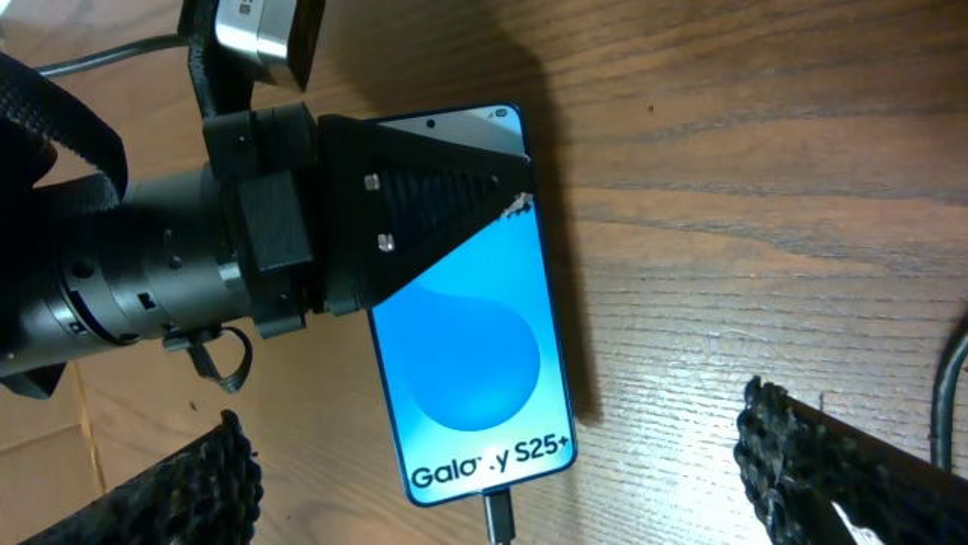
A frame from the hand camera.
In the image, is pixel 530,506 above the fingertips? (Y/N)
N.
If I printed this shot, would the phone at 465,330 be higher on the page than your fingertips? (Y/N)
Y.
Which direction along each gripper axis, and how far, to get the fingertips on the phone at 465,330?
0.6 cm to the left, then 3.2 cm down, then 9.7 cm forward.
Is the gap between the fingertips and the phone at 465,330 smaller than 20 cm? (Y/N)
Y.
